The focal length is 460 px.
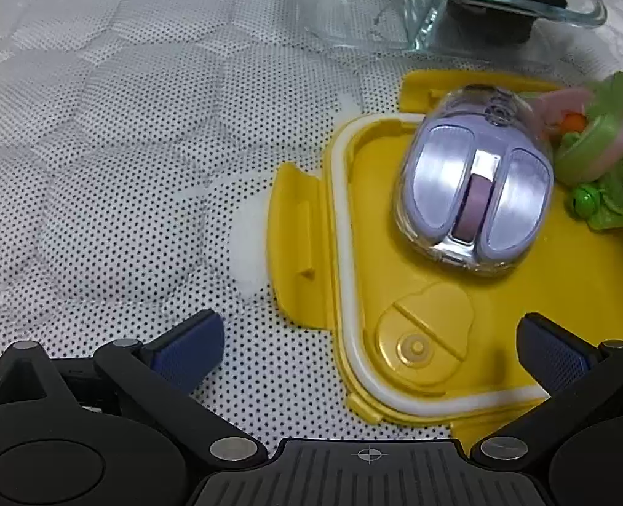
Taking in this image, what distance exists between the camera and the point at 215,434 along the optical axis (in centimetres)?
7.1

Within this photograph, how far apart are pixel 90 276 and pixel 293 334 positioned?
0.268ft

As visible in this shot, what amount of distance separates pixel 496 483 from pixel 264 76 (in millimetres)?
208

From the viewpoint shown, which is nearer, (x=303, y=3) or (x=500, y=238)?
(x=500, y=238)

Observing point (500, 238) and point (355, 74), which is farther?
point (355, 74)

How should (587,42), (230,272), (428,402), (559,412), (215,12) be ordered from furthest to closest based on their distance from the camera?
(587,42) → (215,12) → (230,272) → (428,402) → (559,412)

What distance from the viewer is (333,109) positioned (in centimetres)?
21.4

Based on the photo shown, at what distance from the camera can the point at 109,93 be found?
20.4 cm

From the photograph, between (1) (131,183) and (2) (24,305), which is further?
(1) (131,183)

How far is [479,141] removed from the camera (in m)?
0.165

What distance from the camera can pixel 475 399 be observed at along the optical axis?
0.154 metres

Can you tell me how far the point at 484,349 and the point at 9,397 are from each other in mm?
156

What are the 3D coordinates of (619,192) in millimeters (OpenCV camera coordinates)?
(147, -26, 184)

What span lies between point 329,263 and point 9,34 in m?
0.245

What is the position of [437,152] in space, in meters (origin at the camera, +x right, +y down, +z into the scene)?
(0.047, -0.037, 0.164)

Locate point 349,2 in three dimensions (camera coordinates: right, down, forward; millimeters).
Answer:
(20, -154, 253)

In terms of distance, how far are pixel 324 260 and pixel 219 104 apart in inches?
3.82

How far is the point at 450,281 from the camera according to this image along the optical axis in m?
0.177

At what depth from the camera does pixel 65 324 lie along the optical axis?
15.5 cm

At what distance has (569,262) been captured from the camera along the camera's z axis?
18.5 cm

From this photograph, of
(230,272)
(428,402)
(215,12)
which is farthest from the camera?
(215,12)

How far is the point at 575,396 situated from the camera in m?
0.073

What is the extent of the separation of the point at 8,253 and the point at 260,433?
0.125 m
